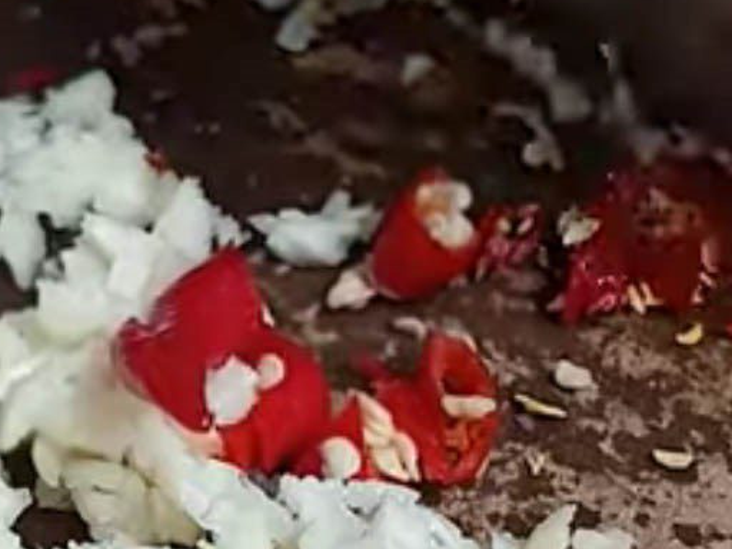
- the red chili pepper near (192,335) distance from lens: 28.9 cm
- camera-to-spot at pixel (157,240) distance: 30.4 cm
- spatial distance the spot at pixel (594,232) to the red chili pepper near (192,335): 3.6 cm
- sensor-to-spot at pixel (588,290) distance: 30.1 cm
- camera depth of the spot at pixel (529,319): 30.2 cm
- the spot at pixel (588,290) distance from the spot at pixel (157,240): 3.2 cm
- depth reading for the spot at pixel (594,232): 30.6 cm
